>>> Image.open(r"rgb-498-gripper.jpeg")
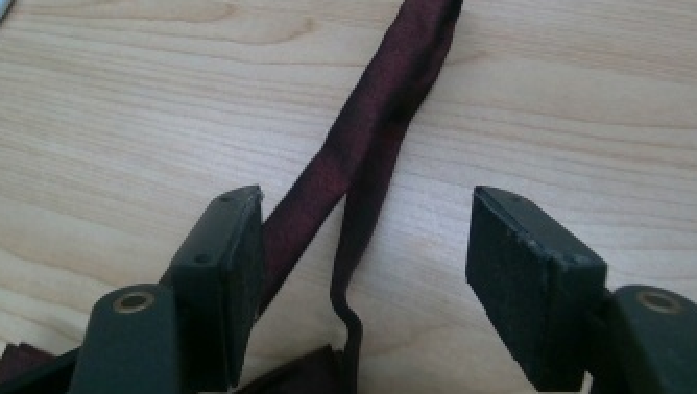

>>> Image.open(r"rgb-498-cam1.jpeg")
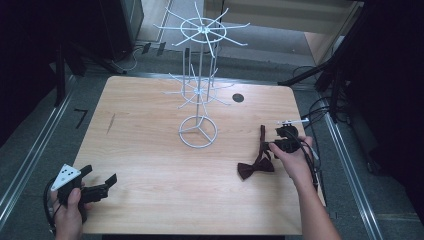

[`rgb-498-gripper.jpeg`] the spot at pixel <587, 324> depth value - 7.3 centimetres
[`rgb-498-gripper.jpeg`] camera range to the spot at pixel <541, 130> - 15.7 centimetres
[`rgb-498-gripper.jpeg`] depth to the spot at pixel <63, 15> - 18.4 centimetres
